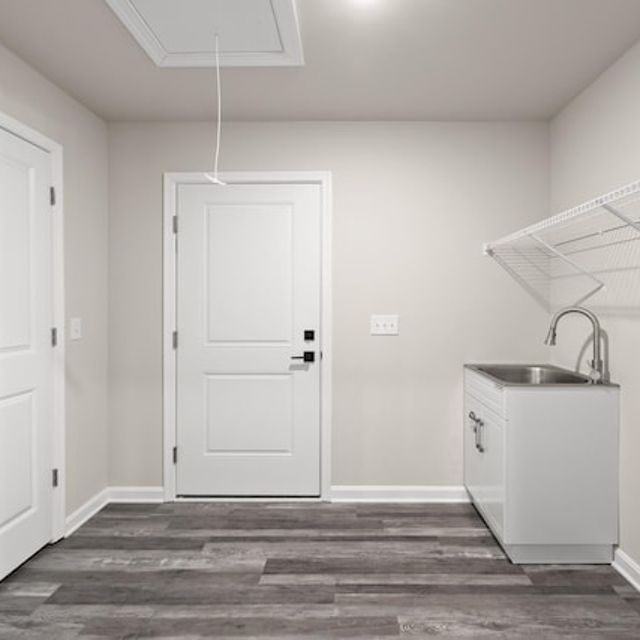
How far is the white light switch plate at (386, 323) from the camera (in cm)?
314.5
